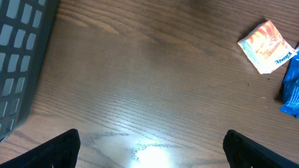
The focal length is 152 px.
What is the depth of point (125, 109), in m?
0.295
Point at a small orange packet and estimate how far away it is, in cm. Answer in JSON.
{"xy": [266, 46], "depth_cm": 25.0}
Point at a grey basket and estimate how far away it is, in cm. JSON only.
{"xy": [23, 61], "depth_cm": 23.5}
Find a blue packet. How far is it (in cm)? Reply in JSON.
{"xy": [292, 88], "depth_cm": 26.8}
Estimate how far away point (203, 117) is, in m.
0.292
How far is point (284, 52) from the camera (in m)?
0.250
